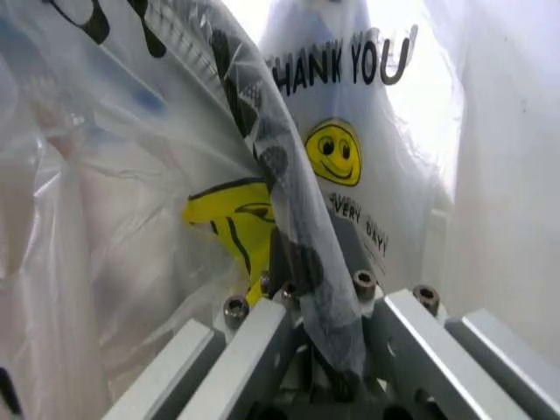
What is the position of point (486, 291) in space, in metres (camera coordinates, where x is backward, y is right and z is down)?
(-0.337, 0.253, 0.072)

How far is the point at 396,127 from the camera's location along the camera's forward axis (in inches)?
10.23

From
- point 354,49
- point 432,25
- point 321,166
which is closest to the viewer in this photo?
point 432,25

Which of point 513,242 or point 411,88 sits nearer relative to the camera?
point 411,88

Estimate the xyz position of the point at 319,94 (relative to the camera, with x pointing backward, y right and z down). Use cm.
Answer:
(-36.6, 5.5, -11.4)

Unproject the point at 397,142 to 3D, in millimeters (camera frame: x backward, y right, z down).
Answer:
(-264, 113, -49)

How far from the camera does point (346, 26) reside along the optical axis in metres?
0.313

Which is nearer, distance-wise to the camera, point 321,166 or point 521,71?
point 521,71

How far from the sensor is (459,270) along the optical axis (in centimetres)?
34.9

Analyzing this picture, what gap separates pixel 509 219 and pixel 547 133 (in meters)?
0.072

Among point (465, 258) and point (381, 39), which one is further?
point (465, 258)

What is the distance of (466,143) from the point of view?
311mm

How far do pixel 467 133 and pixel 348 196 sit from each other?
0.460ft

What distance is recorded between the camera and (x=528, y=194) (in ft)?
0.962

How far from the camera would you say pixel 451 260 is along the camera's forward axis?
352 millimetres

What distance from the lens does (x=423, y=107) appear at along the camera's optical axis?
24.3 centimetres

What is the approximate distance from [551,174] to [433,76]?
0.158m

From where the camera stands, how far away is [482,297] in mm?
341

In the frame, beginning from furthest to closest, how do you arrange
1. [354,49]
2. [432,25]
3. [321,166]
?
[321,166], [354,49], [432,25]

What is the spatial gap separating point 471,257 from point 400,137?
0.561 ft

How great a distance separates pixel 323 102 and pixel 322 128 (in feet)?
0.081

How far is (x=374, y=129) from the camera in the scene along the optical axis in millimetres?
290
